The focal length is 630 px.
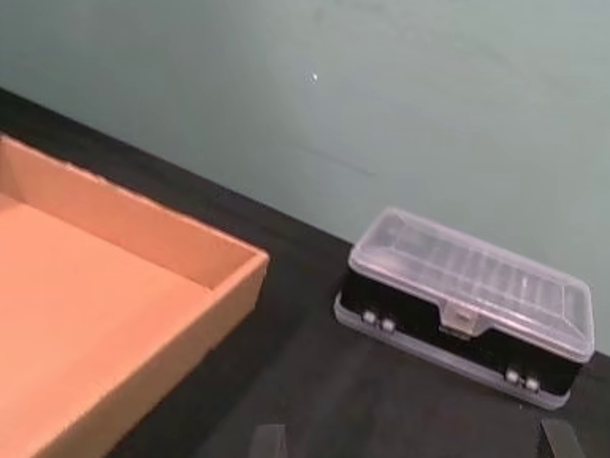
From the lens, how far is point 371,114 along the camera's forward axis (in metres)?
0.730

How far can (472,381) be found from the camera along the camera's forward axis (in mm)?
376

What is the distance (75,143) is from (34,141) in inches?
1.17

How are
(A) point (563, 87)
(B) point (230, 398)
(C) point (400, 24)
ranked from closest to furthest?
(B) point (230, 398) < (A) point (563, 87) < (C) point (400, 24)

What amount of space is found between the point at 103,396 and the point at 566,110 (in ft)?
1.811

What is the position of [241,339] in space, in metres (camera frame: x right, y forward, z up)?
(-0.035, 0.362, -0.063)

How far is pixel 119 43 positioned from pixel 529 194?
1.861 feet

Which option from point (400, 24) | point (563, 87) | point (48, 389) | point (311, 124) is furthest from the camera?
point (311, 124)

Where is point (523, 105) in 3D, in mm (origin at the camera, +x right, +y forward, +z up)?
(234, 648, 133)

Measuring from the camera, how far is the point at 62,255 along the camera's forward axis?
0.386 m

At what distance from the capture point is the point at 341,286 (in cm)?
43.4

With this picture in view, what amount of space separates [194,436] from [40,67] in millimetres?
790

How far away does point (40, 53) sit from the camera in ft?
3.027

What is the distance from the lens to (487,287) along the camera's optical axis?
1.243 ft

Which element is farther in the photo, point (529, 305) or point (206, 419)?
point (529, 305)

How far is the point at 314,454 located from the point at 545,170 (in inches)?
18.73

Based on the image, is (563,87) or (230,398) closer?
(230,398)

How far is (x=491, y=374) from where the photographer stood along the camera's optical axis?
1.219ft

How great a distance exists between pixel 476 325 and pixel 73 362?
0.717 feet

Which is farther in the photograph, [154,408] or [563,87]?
[563,87]

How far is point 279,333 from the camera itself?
37.4 cm

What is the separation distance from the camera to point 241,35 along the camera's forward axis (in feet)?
2.525

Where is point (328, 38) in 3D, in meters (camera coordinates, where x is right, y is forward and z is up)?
(0.029, 0.722, 0.220)
